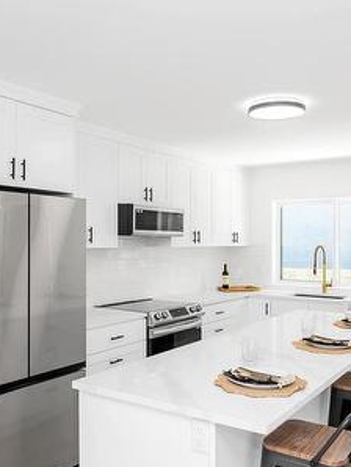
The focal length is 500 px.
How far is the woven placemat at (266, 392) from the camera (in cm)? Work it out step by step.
Edges: (214, 383), (306, 387)
True size ≈ 36.4 cm
Apparent size = sqrt((306 - 214)^2 + (387 - 383)^2) = 92 px
Distance from the camera = focal length * true size / apparent size = 500 * 36.4 / 92 = 197.8 cm
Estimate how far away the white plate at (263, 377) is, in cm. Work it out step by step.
Edges: (223, 371), (291, 384)
True size ≈ 28.4 cm
Apparent size = sqrt((291 - 223)^2 + (384 - 371)^2) = 69 px
Distance from the camera = focal length * true size / apparent size = 500 * 28.4 / 69 = 205.8 cm
